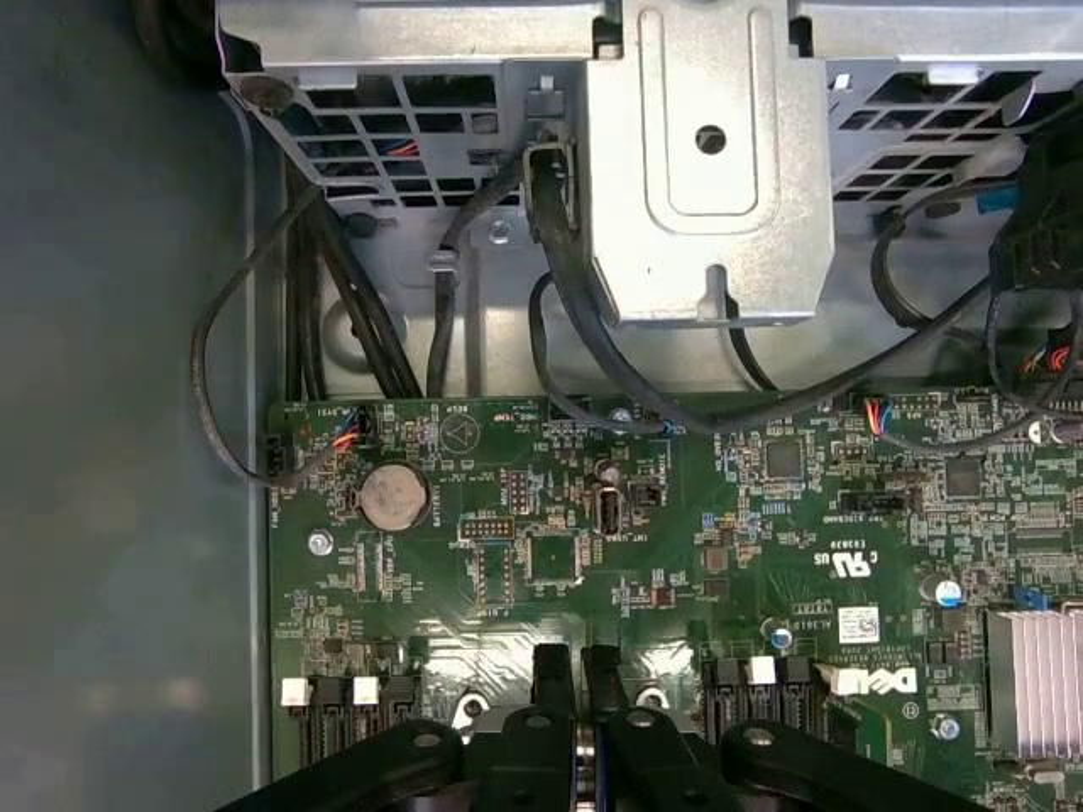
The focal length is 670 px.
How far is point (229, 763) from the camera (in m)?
0.183
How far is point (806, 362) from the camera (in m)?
0.227
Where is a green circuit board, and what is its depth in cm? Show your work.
Location: (799, 537)
Edges: (271, 498), (984, 613)
Size in pixels = sqrt((984 - 271)^2 + (613 - 498)^2) = 722 px
Physical size: about 22.8 cm
Depth = focal length * physical size / size in pixels = 670 * 22.8 / 722 = 21.2 cm
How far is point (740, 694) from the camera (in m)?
0.204
